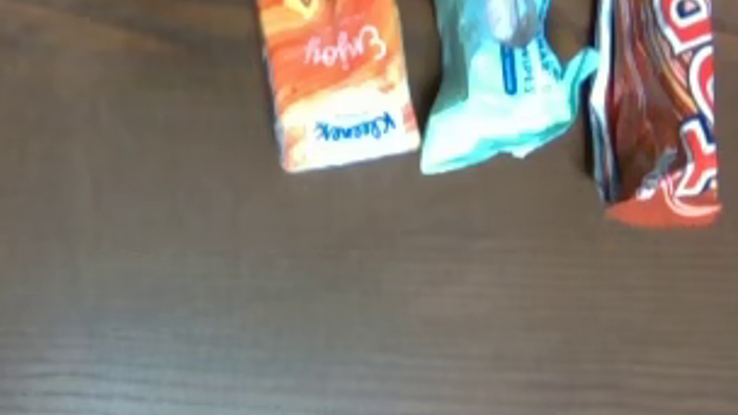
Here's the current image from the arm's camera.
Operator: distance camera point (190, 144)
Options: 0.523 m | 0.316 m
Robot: 0.316 m
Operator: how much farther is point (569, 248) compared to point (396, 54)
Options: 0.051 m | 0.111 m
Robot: 0.051 m
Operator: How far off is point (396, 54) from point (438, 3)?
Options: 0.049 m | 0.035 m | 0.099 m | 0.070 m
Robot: 0.035 m
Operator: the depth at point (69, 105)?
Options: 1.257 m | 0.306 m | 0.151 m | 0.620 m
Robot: 0.306 m
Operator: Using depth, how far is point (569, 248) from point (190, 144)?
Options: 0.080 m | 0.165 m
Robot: 0.165 m
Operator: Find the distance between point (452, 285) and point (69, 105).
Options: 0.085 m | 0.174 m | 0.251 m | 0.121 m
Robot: 0.174 m
